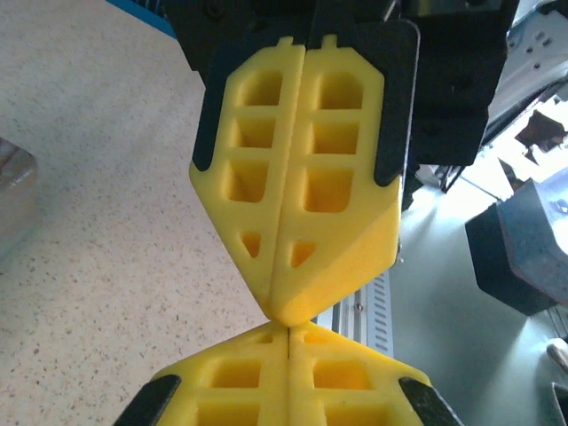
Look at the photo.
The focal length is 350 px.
Is the spot at <396, 311> nearer the camera than the spot at <76, 316>, or is it the reverse?
Answer:
The spot at <76, 316>
Depth estimate for the spot at <119, 396>, please. (Unit: cm) Roughly is fine. Don't use digits.
Answer:
Twenty-seven centimetres
Less than 15 centimetres from the camera: is that where the spot at <512, 35> is? True or false?
Answer:
False
How far away from the viewer does the spot at <383, 301> sit, in cm? Roughly is fine. Don't use digits.
Answer:
Forty-seven centimetres
More than 30 centimetres between the camera and the spot at <416, 132>? True or false?
Answer:
False
Length of the straight line joining the spot at <416, 132> and the spot at <383, 301>, in cm? Roughly is fine. Don't use digits.
Answer:
Thirty-nine centimetres
How far away does the spot at <86, 379> sit from the point where this was shot, in cm? Roughly is fine. Don't use digits.
Answer:
Twenty-seven centimetres
